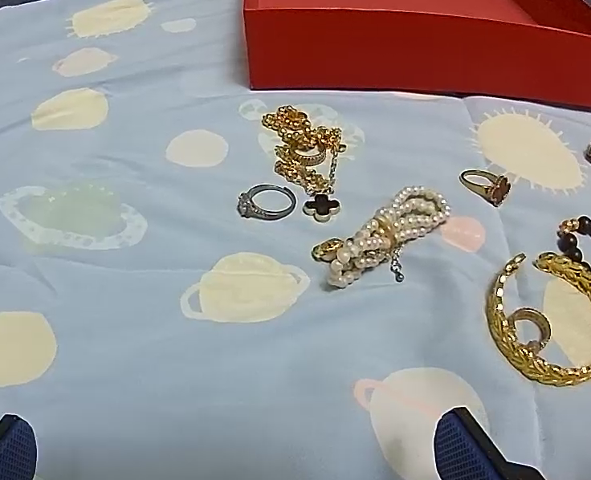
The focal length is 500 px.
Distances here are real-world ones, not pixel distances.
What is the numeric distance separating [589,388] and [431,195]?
0.103m

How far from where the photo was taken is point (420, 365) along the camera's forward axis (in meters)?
0.157

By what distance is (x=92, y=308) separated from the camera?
0.167 metres

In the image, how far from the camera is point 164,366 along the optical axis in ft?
0.503

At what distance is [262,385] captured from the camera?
150mm

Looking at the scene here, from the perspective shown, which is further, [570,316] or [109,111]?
[109,111]

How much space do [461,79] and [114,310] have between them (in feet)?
0.719

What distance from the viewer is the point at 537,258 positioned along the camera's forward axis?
192 millimetres

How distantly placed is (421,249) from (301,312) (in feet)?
0.186

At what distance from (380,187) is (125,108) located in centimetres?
14.2

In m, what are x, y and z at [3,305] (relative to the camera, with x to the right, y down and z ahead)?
(-0.110, 0.023, 0.165)

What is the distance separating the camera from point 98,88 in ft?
0.880

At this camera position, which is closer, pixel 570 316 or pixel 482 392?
pixel 482 392

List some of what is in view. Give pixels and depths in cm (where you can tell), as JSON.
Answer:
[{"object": "red stone", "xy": [486, 185], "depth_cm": 21.5}, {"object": "silver ring", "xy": [266, 201]}, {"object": "empty red box", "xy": [421, 50], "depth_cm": 25.0}, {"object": "gold bangle", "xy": [553, 323]}, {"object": "blue patterned cloth", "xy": [75, 320], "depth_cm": 16.3}, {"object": "gold chain necklace", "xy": [305, 147]}]

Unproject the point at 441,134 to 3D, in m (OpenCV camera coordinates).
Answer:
(0.075, -0.054, 0.244)

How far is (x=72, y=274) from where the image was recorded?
0.580 feet

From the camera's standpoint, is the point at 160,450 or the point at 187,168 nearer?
the point at 160,450

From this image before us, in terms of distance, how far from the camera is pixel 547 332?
16.7 centimetres
